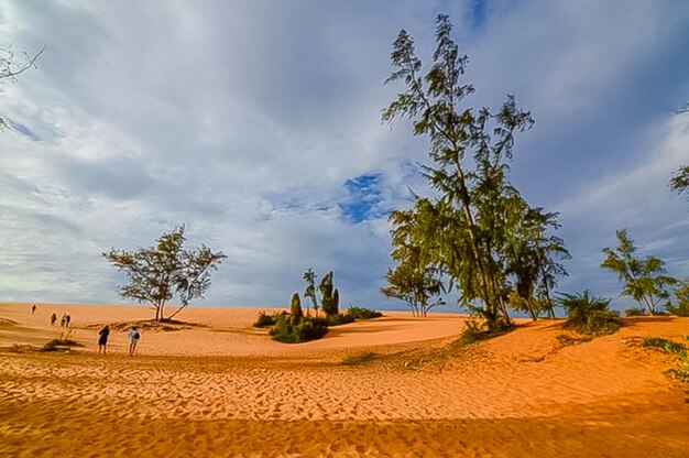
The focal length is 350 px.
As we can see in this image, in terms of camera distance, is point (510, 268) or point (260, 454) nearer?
point (260, 454)

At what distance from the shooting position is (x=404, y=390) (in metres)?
11.6

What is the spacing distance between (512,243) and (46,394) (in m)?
22.8

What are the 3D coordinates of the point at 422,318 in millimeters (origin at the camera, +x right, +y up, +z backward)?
(10308, -11916, -46469)

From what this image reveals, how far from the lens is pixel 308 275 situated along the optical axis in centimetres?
4541

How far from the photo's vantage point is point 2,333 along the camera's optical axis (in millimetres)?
26781

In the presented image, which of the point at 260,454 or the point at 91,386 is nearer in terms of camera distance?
the point at 260,454

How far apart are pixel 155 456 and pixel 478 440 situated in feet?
20.0

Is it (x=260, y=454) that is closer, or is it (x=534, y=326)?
(x=260, y=454)

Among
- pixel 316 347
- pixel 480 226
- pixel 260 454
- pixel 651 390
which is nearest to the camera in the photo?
pixel 260 454

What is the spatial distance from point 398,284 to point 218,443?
47.1 meters

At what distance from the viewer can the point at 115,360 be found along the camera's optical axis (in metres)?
17.3

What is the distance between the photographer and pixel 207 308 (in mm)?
73125

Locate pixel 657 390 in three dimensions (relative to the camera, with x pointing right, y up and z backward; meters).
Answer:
(8.31, -4.28, -9.28)

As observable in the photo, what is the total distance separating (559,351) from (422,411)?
7.40 meters

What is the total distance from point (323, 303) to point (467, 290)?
27611mm

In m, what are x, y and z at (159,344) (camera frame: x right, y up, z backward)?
(-14.05, -8.71, -26.50)

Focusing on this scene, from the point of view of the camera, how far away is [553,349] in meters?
13.6

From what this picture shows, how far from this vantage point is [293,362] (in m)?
18.2

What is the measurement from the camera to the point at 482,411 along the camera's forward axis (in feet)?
29.8

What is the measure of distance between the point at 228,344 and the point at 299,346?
568 centimetres

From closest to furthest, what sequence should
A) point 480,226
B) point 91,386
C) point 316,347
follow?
1. point 91,386
2. point 480,226
3. point 316,347

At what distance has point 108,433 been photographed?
7.30m
